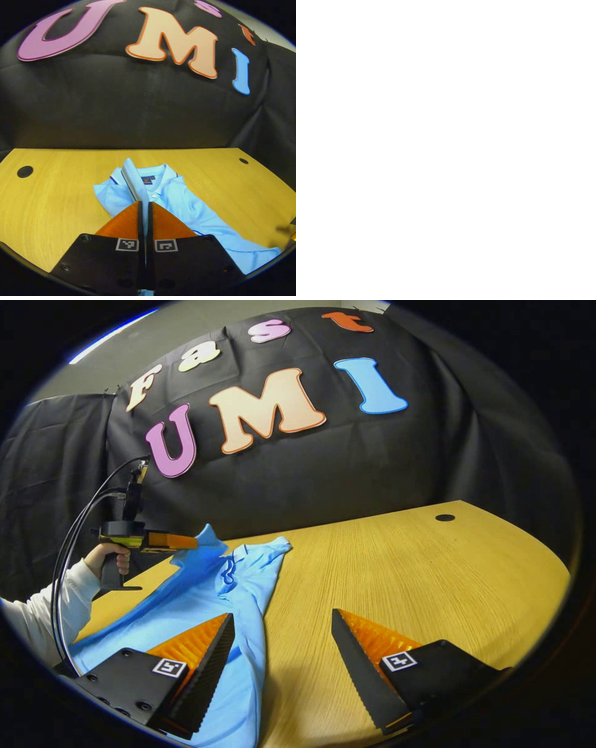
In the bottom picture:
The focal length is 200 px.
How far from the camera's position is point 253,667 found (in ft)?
0.456

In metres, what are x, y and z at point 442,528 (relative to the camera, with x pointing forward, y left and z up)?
(0.367, -0.335, -0.010)

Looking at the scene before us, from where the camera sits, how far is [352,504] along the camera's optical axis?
60.5cm

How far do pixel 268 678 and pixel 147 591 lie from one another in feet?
1.497

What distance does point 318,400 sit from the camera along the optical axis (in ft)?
1.680

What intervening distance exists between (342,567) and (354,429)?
45.8 cm

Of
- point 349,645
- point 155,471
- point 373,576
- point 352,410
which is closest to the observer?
point 349,645

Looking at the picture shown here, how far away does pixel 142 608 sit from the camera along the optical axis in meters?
0.275

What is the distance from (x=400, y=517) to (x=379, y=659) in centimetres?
52.8

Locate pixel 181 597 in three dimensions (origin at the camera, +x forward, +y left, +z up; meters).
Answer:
(0.337, 0.242, -0.174)

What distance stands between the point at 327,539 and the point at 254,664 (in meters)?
0.391

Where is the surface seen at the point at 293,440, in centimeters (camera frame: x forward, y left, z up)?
(56.9, 0.8, 29.5)

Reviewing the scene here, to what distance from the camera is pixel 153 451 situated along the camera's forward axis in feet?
2.088

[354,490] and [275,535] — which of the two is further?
[275,535]

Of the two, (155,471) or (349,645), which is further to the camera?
(155,471)

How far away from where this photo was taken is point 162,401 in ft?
1.841

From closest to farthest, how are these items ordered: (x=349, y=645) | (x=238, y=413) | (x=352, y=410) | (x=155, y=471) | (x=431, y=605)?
(x=349, y=645) → (x=431, y=605) → (x=352, y=410) → (x=238, y=413) → (x=155, y=471)

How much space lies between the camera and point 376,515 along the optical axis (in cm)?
59.9

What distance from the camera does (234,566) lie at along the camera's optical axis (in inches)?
17.03

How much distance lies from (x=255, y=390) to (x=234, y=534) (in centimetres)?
61.8

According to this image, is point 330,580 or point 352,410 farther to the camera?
point 352,410

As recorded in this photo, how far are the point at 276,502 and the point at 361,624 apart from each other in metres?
0.575

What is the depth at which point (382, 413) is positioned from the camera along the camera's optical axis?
0.483m
